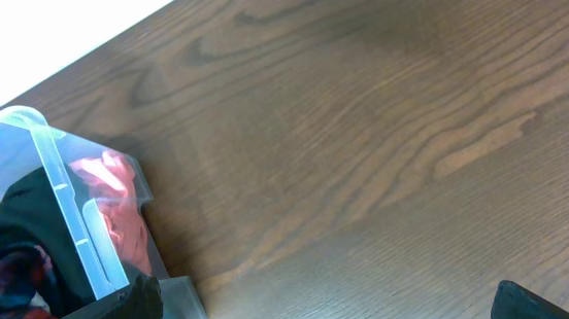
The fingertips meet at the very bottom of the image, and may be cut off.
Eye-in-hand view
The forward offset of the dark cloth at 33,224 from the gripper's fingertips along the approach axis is 19 centimetres.
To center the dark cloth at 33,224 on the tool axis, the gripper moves 28 centimetres left and 9 centimetres down.
